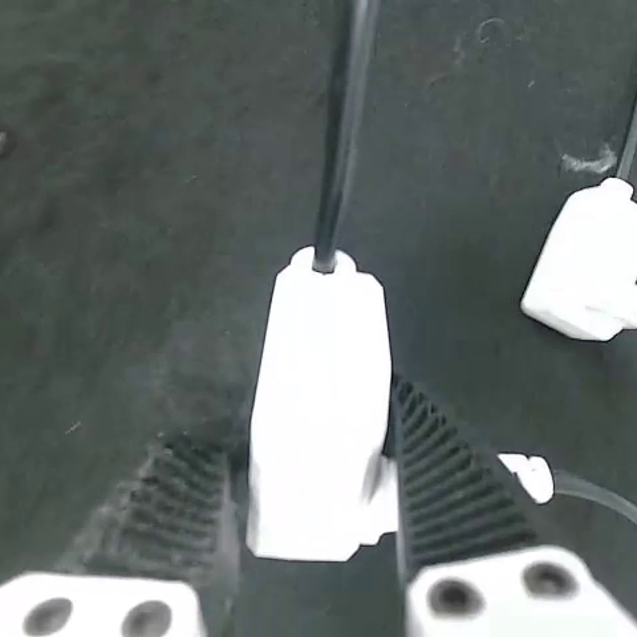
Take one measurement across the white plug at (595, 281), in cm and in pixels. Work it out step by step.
Real size ≈ 4.8 cm
Opposite edges: (561, 211), (620, 330)
Size in the image = √((620 - 561)² + (330 - 211)²) = 133 px
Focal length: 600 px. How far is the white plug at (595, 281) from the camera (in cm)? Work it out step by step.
Depth = focal length × real size / size in the image = 600 × 4.8 / 133 = 21.7 cm
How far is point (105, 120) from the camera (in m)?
0.178
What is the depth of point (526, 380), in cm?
22.3
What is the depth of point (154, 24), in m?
0.181
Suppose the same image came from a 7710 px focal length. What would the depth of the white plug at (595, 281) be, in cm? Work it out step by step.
Depth = focal length × real size / size in the image = 7710 × 4.8 / 133 = 278.3 cm
